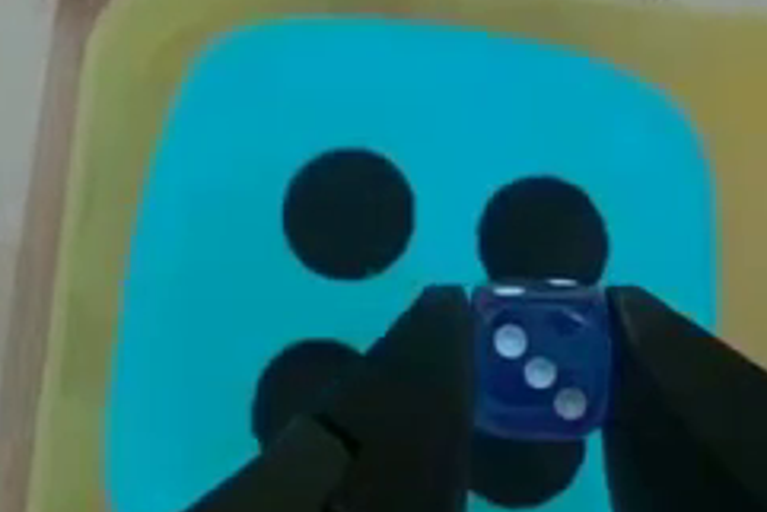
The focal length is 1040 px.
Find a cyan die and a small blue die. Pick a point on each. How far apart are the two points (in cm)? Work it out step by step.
Cyan die: at (373, 211), depth ~ 13.4 cm
Small blue die: at (539, 367), depth ~ 10.2 cm
Offset in the image plane ~ 2.3 cm
Depth offset = 13.4 - 10.2 = 3.2 cm
Distance = sqrt(offset in the image plane**2 + depth offset**2) = sqrt(2.3**2 + 3.2**2) = 3.9 cm
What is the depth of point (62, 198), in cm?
21.1
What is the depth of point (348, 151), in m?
0.136
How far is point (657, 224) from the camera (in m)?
0.137
